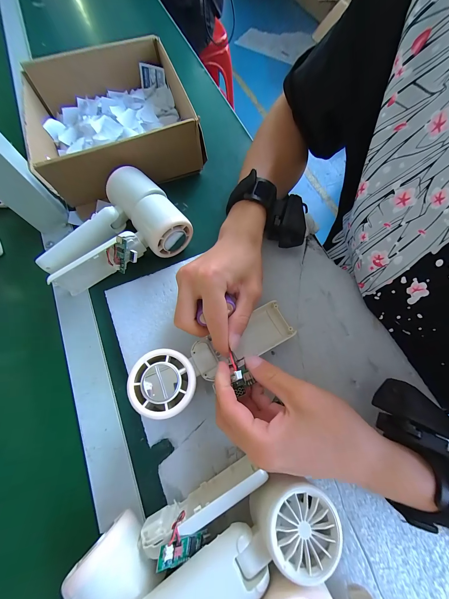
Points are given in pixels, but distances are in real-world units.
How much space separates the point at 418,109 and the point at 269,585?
36.1 cm

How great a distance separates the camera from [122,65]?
1.179 feet

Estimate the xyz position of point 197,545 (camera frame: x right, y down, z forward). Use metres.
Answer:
(-0.020, 0.182, 0.172)

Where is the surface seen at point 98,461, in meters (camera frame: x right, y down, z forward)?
(-0.125, 0.161, 0.229)

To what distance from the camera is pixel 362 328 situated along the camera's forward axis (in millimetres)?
260

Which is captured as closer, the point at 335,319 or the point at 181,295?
the point at 181,295

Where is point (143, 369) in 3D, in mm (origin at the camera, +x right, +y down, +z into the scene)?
(-69, 59, 196)

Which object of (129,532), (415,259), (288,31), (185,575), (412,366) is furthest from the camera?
(288,31)

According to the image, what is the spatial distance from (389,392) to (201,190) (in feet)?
1.096

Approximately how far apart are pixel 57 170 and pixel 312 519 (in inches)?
16.36

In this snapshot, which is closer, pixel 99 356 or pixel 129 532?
pixel 129 532

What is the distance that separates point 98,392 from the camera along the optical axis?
251 mm

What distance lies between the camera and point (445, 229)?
0.187 metres

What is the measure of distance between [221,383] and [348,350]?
15.3cm

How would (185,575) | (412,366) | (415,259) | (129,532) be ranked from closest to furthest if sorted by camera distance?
(185,575) → (129,532) → (415,259) → (412,366)

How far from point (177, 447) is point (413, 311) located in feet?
0.873

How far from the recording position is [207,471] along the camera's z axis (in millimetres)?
217

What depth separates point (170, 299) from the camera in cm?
27.3

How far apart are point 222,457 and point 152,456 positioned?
0.070 metres

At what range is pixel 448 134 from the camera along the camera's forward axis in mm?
167

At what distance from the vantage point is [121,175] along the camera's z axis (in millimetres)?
276

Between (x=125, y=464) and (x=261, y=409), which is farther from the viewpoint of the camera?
(x=125, y=464)

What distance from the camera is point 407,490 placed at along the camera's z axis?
0.153 m
